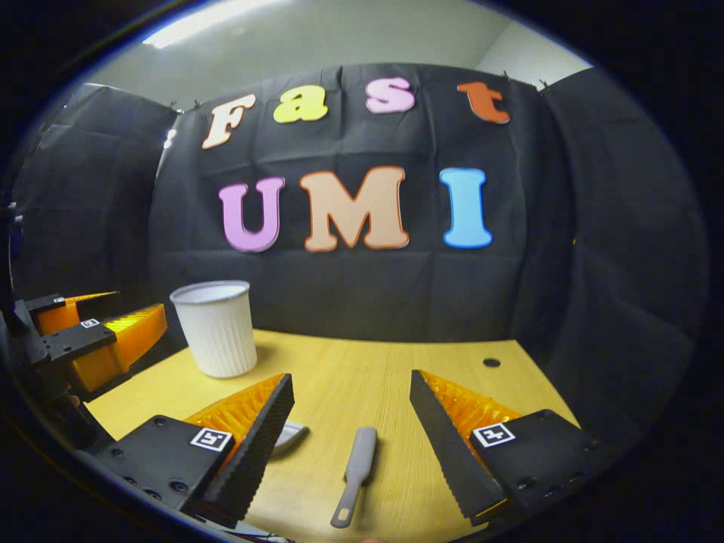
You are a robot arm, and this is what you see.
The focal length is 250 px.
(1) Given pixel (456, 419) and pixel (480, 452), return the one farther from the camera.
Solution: Pixel (456, 419).
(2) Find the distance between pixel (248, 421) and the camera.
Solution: 75 mm.
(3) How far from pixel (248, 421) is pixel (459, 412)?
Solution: 90 mm.
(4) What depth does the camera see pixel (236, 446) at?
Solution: 58 mm.
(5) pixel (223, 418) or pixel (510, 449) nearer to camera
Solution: Pixel (510, 449).
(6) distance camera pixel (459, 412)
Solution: 85 mm.
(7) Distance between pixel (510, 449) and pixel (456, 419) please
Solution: 33 mm.
